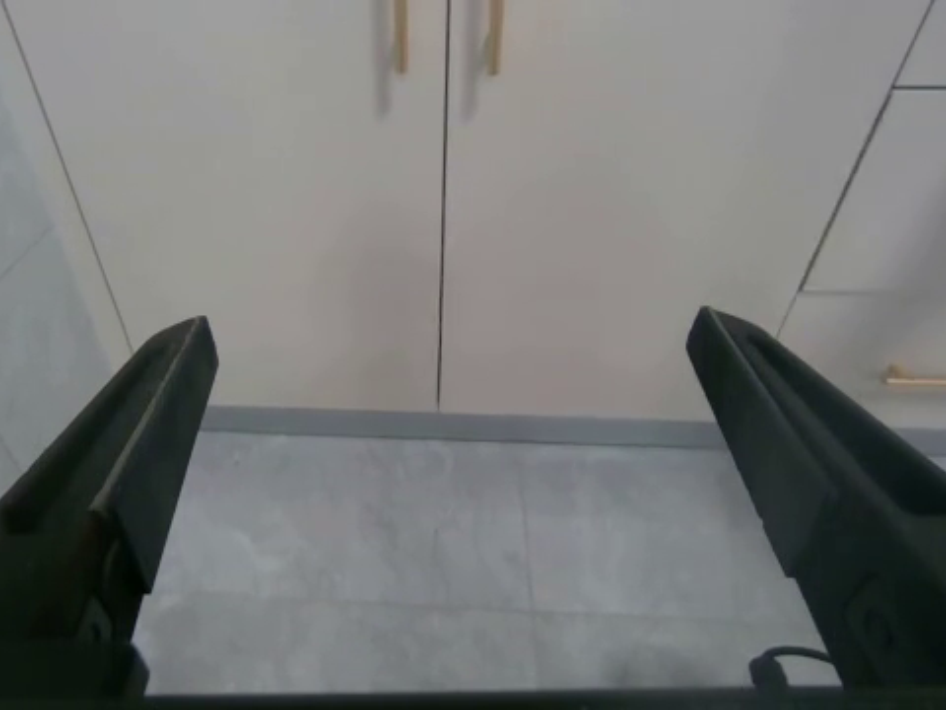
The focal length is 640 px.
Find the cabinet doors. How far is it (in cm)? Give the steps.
Location: (272, 180)
Edge pixels: (83, 205), (444, 205)
Size in pixels = 444 - 83 = 361 px
True size ~ 38.6 cm
Distance from the camera = focal length * true size / size in pixels = 640 * 38.6 / 361 = 68.4 cm
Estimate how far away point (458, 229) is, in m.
0.682
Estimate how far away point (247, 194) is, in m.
0.662
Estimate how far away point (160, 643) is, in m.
0.732
